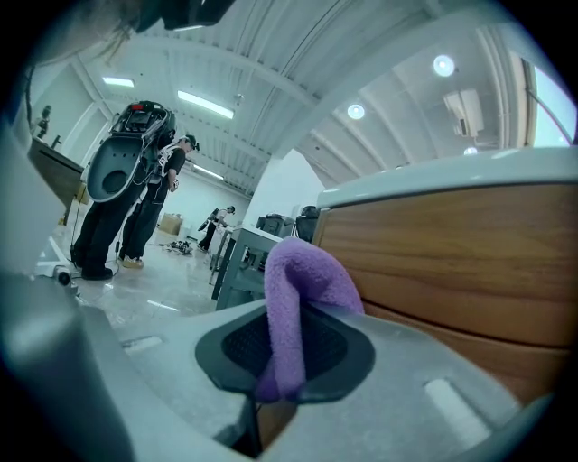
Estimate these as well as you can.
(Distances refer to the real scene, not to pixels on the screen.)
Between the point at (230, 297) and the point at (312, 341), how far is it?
roughly 1.24 meters
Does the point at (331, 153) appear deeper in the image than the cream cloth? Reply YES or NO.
I can't tell, because I don't see any cream cloth.
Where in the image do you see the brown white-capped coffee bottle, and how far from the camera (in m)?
I don't see any brown white-capped coffee bottle in this image.
